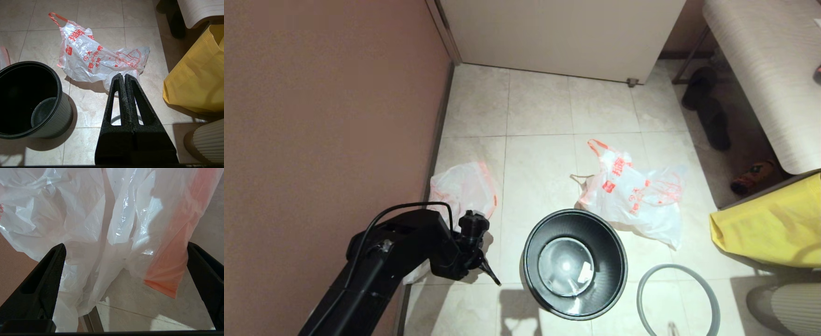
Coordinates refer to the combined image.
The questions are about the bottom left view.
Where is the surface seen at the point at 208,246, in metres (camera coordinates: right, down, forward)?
(0.113, -0.007, 0.179)

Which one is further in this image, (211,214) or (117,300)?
(117,300)

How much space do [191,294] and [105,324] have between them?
0.225 metres

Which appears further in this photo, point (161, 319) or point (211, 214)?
point (161, 319)

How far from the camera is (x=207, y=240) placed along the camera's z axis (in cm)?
17.9

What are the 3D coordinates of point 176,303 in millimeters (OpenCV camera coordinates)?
(95, 76, 225)

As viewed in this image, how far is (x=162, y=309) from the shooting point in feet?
0.801

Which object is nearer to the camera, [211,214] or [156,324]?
[211,214]

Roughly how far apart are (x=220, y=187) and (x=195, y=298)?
13.9cm

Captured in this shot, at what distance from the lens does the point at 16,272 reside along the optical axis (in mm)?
234

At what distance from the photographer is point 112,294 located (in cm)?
29.8

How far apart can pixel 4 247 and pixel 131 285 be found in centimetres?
20.6

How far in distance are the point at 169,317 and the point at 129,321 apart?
0.294 feet

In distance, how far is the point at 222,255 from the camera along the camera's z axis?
176mm

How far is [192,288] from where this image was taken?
0.204m

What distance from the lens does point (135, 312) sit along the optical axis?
28.4cm

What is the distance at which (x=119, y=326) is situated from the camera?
0.328 metres

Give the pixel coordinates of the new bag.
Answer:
(91, 222)
